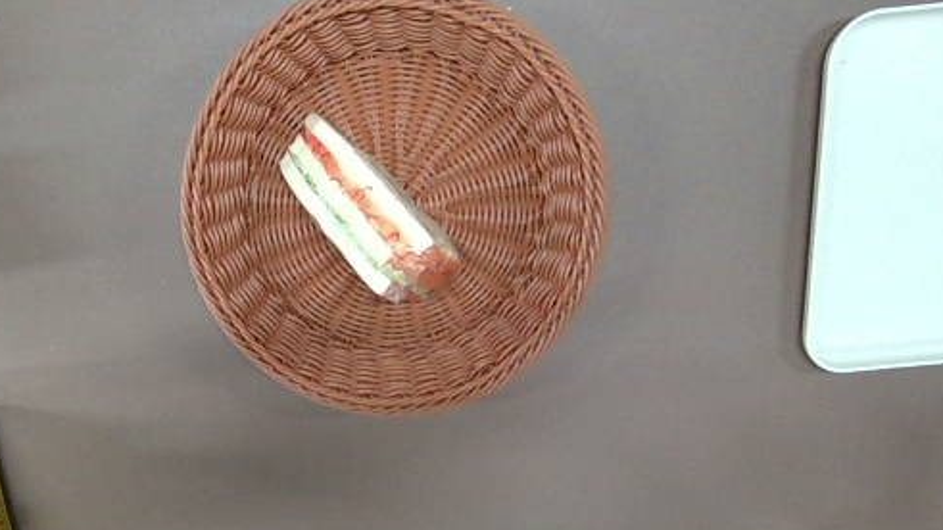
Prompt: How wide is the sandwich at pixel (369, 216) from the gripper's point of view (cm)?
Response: 5.2 centimetres

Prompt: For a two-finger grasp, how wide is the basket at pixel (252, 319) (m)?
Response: 0.293 metres

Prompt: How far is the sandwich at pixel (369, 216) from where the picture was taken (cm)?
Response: 46.6 centimetres

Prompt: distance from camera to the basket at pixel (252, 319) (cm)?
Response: 55.1 centimetres

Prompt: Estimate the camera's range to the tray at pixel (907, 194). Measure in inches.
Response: 22.0 inches

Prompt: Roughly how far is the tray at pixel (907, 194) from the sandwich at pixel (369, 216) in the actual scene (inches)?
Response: 16.5 inches

